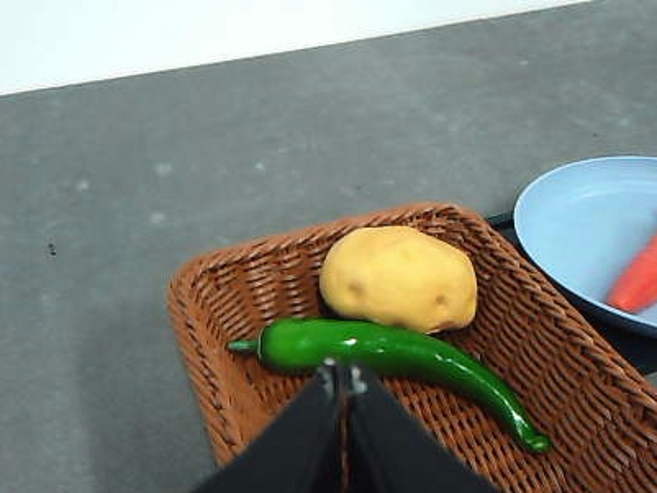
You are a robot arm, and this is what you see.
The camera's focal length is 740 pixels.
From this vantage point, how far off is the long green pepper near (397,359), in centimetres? 39.6 cm.
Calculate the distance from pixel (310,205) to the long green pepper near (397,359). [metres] 0.206 m.
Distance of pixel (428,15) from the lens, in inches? 33.2 in.
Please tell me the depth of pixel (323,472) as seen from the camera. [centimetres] 10.2 cm.
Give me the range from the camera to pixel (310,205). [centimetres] 57.3 cm.
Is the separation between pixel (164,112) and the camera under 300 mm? No.
